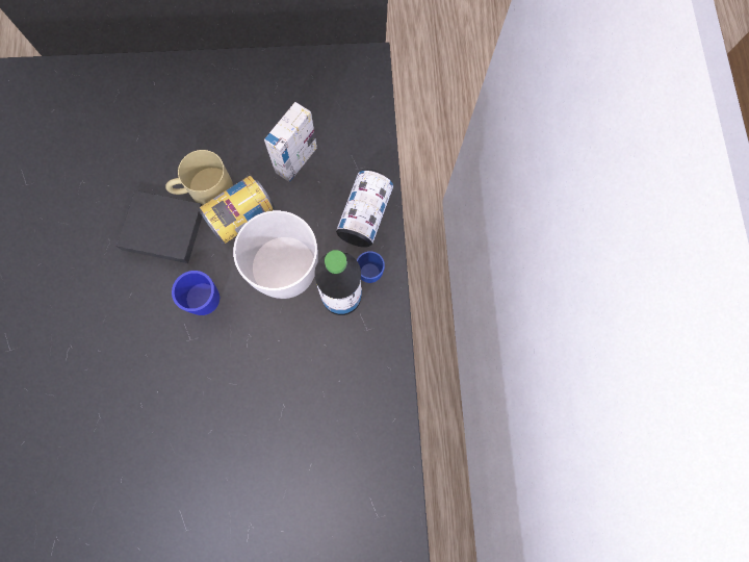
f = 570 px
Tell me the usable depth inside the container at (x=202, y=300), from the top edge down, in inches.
2.1
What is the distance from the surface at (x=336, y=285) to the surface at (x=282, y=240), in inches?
9.1
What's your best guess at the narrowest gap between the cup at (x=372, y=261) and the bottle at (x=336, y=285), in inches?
0.2
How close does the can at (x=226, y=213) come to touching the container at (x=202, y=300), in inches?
2.5
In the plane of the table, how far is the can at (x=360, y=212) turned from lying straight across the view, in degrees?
71
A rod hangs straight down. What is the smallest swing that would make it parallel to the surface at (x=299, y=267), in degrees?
90
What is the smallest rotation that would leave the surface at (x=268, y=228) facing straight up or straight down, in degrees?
84
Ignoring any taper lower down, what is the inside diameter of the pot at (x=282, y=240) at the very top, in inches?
4.9
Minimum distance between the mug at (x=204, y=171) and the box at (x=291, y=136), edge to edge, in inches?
3.1
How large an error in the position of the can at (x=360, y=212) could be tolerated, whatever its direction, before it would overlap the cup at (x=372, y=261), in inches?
0.7
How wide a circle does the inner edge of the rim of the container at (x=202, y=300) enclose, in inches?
2.4
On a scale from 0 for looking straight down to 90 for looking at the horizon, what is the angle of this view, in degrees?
15
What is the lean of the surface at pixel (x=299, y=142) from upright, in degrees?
0
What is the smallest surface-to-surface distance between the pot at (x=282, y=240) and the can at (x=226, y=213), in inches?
0.9
